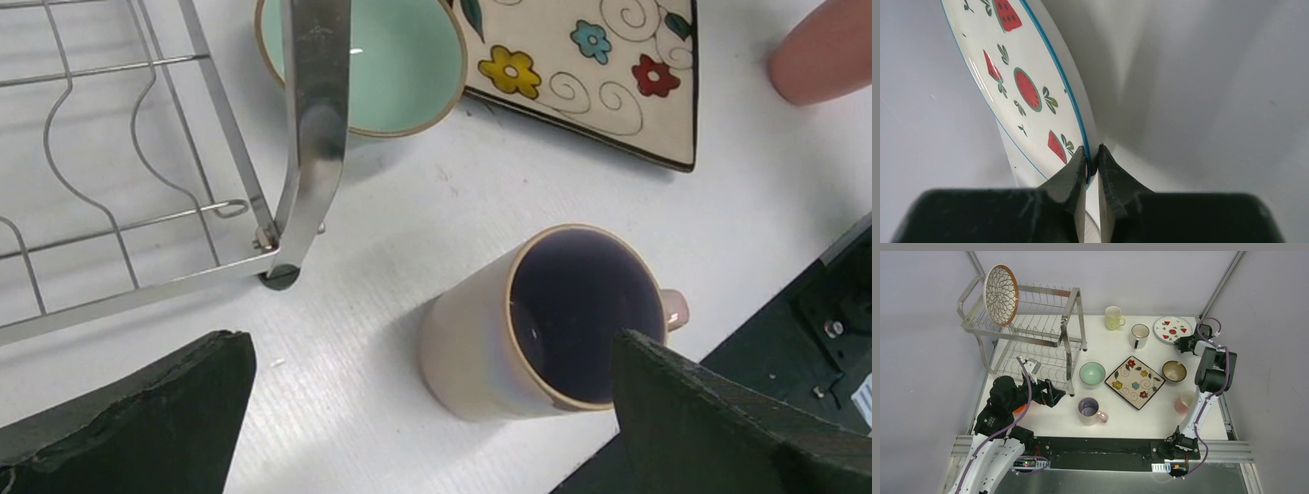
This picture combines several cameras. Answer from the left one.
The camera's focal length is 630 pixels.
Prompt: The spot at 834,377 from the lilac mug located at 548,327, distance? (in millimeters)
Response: Approximately 279 millimeters.

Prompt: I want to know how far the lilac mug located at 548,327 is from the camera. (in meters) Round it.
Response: Looks like 0.37 meters.

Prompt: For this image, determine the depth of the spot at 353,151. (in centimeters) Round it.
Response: I'd say 40 centimeters.

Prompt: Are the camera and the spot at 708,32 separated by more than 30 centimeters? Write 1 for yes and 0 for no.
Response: 1

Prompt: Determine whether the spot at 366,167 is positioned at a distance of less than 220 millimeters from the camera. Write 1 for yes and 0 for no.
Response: 0

